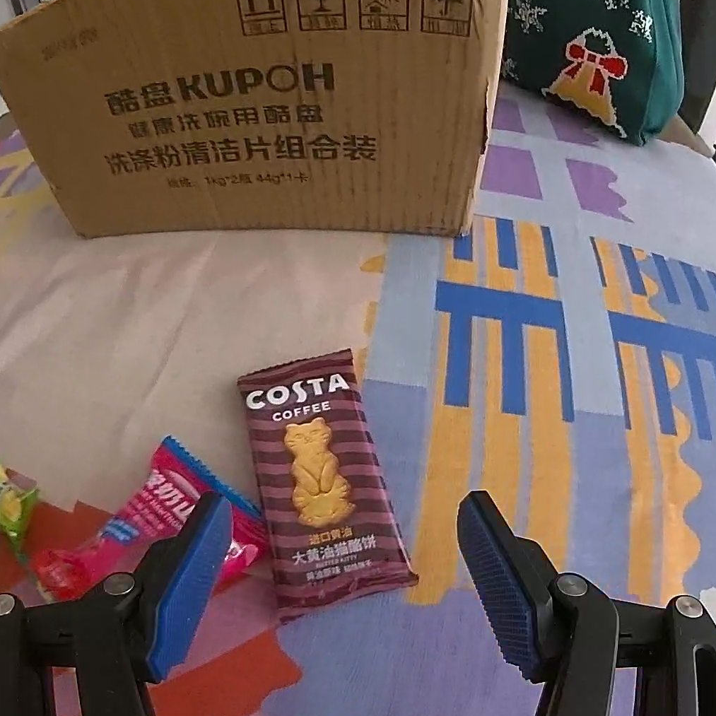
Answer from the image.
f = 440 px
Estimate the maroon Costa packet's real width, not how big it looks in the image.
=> That'd be about 4.1cm.
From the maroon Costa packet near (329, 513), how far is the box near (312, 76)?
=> The distance is about 15.6cm.
